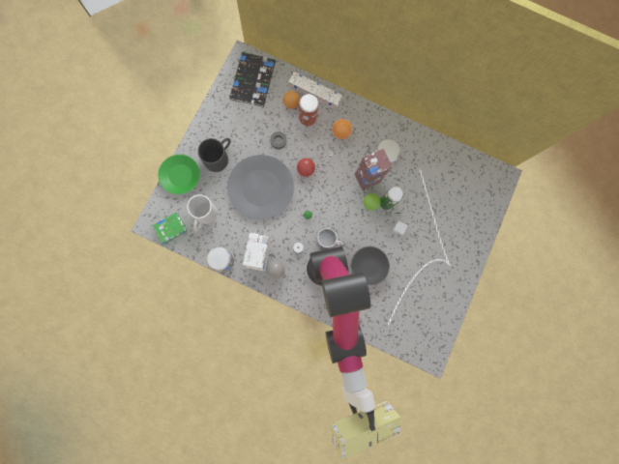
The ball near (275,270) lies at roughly 135 cm from the camera.
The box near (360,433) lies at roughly 111 cm from the camera.
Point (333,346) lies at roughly 112 cm from the camera.
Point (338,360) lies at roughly 113 cm from the camera.
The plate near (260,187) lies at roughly 146 cm from the camera.
